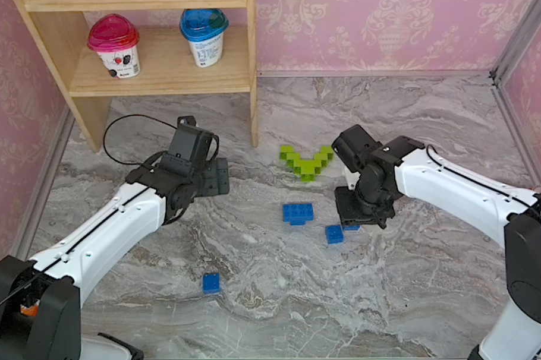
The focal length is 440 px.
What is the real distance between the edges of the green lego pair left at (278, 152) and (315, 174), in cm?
10.0
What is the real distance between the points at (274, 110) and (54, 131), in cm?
58.5
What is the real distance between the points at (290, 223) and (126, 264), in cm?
34.5
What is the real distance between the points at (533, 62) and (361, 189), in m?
0.696
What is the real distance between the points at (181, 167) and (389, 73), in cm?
77.9
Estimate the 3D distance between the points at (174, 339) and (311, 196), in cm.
39.8
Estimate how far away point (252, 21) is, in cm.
77.8
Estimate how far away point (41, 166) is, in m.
1.104
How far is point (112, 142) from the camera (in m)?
1.092
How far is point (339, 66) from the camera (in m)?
1.249
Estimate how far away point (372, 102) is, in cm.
117.1
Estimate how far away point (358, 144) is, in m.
0.734
